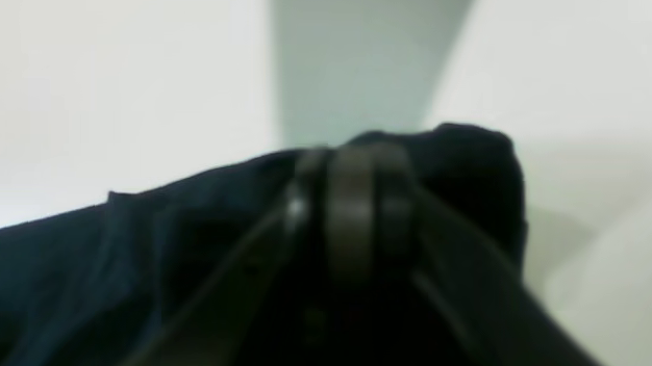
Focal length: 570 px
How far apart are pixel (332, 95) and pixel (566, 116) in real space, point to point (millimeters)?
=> 99mm
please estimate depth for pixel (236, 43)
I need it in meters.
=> 0.291m
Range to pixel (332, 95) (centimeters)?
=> 25.2cm
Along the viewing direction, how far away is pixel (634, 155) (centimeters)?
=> 18.0cm
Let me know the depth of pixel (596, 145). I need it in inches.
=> 7.4in
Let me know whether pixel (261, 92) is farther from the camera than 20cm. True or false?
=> True
